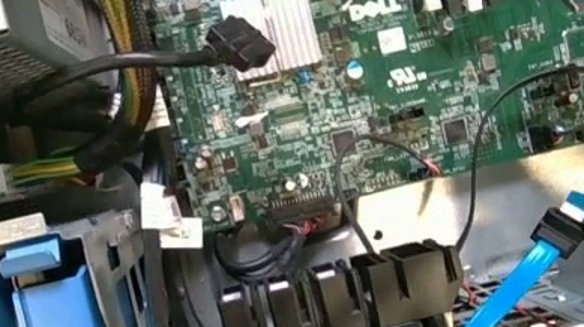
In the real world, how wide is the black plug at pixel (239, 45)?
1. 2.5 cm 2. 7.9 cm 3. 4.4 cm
1
